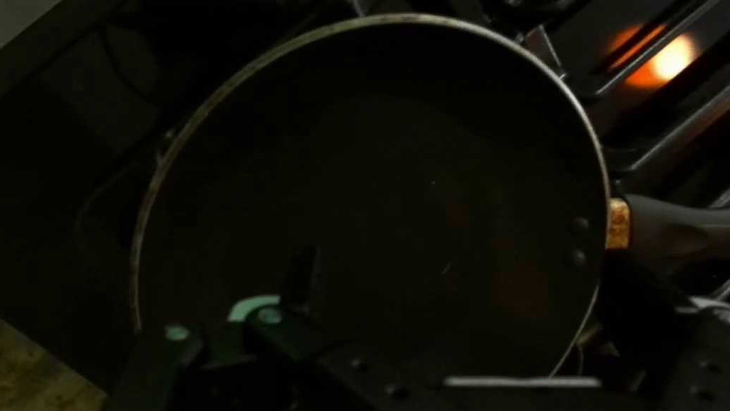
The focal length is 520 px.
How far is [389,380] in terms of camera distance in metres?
0.087

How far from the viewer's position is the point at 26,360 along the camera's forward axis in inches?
10.67

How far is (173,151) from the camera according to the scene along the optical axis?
0.545ft

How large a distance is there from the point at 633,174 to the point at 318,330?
0.250 metres

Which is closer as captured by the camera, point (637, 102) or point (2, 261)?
point (2, 261)

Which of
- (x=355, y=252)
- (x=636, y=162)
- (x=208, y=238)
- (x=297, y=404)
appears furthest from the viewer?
(x=636, y=162)

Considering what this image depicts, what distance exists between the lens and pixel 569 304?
9.73 inches

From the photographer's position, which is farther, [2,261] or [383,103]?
[2,261]

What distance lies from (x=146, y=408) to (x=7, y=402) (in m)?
0.255

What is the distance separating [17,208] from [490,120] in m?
0.222

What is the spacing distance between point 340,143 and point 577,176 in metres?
0.104

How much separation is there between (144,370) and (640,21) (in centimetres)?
30.9

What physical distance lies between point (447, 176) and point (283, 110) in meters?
0.083

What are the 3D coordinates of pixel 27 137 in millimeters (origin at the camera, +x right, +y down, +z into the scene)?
(-153, -31, 235)

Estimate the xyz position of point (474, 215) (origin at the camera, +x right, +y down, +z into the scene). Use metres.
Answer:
(0.053, 0.005, 0.250)

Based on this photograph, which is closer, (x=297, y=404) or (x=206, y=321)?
(x=297, y=404)

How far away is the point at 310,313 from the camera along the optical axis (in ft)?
0.406

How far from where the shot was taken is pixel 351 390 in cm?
8.4

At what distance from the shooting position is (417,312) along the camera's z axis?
0.260 metres

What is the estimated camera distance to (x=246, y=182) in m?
0.210

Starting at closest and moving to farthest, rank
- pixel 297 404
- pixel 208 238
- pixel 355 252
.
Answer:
pixel 297 404 < pixel 208 238 < pixel 355 252

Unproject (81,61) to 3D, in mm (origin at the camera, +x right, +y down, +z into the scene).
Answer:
(-127, -64, 232)

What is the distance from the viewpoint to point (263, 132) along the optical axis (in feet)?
0.664
